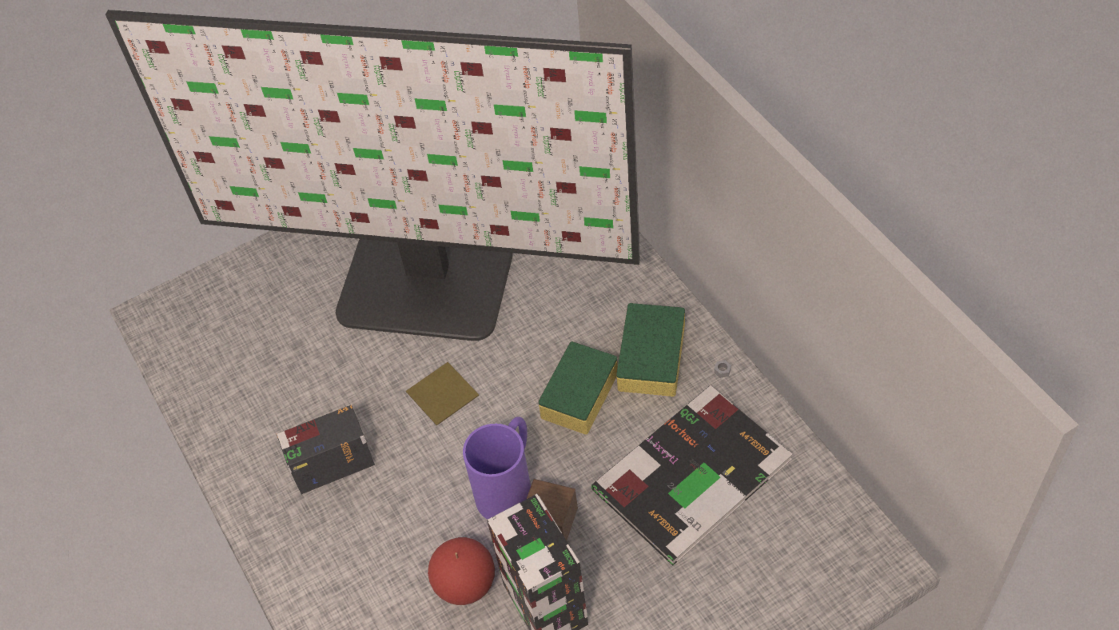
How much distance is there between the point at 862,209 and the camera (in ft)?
9.698

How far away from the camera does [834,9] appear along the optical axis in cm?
334.2

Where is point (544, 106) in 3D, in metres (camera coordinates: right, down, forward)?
(-0.017, -0.233, 1.481)

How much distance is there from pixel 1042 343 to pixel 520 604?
1.637 meters

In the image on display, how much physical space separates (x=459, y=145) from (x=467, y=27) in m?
1.923

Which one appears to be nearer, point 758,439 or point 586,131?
point 586,131

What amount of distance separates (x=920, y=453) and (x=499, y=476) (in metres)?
0.535

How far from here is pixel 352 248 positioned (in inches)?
73.20

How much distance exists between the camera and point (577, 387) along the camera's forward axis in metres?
1.649

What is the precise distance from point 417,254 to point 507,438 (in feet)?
1.103

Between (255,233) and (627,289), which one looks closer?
(627,289)

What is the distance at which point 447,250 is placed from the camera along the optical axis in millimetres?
1831

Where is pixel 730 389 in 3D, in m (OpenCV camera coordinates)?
(0.216, 0.095, 1.677)

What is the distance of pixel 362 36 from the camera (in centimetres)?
144.3

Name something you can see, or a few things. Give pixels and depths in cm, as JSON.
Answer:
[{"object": "monitor", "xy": [399, 151], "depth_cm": 158.7}, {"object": "nut", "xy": [722, 372], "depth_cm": 168.1}]

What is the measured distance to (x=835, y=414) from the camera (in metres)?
1.812

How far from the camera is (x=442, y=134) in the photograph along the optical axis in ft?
5.083

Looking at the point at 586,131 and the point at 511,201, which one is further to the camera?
the point at 511,201
